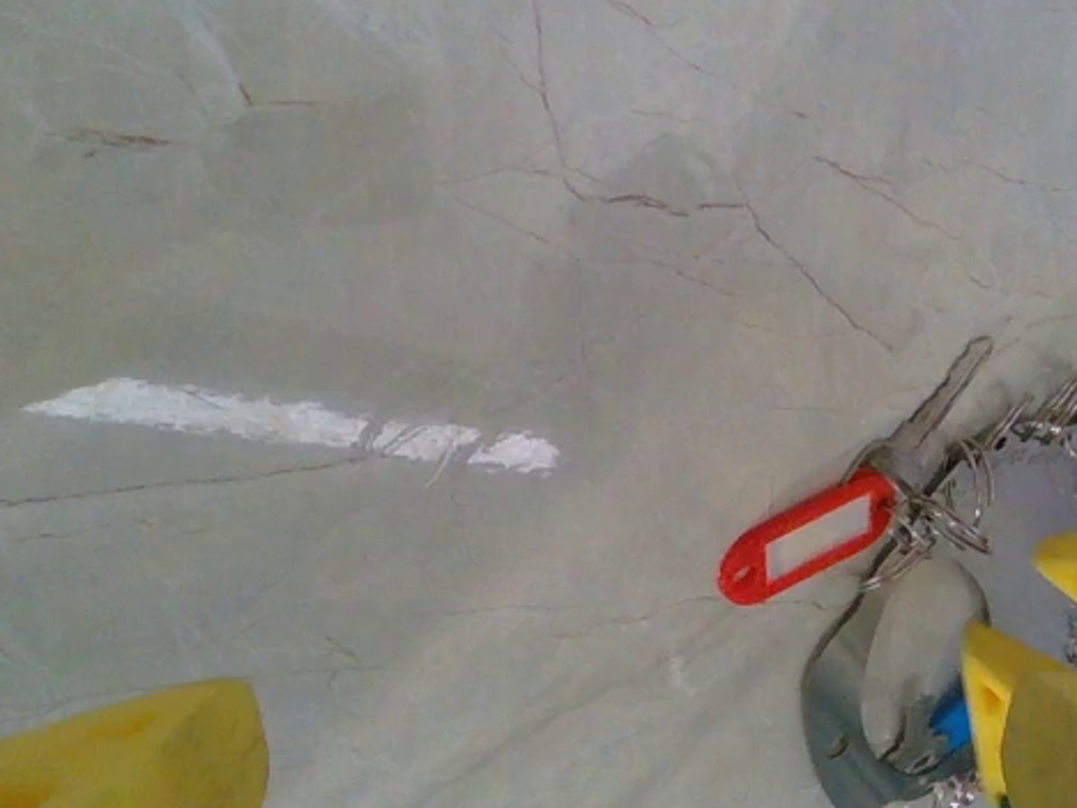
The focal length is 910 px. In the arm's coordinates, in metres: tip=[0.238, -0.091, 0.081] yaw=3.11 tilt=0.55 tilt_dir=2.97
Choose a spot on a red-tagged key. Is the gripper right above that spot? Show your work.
Red-tagged key: at (834, 526)
Spot straight below the gripper: (406, 423)
Offset right in the picture: about 0.096 m
Offset up in the picture: about -0.061 m
Picture right, in the arm's axes = (cos(yaw), sin(yaw)) = (cos(3.11), sin(3.11)) = (-1.000, 0.032)
Picture up, in the arm's axes = (-sin(yaw), cos(yaw)) = (-0.032, -1.000)
Move = offset right * picture right + offset up * picture up = 0.096 * (-1.000, 0.032) + (-0.061) * (-0.032, -1.000) = (-0.094, 0.064) m
Target = tip + move = (0.238, -0.091) + (-0.094, 0.064) = (0.144, -0.027) m
Distance to move = sqrt((-0.094)^2 + 0.064^2) = 0.114 m
Lined up (within 0.02 m)? 0.114 >= 0.02, so no
